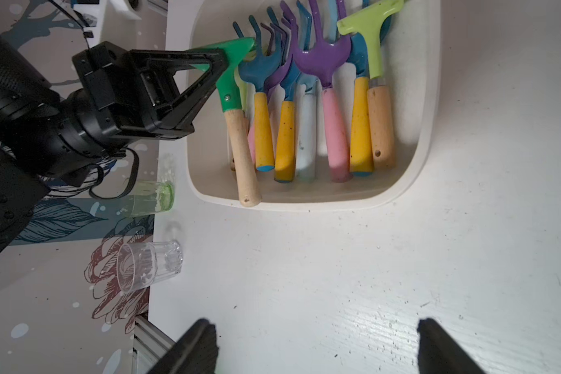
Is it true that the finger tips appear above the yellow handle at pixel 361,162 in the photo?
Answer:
no
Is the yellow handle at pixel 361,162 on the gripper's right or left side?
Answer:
right
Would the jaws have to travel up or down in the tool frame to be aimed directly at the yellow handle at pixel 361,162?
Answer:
down
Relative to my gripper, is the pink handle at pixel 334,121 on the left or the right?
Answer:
right
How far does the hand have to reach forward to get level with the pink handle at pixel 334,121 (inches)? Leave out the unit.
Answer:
9.7
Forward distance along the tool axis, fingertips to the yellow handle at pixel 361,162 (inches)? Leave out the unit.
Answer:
8.2
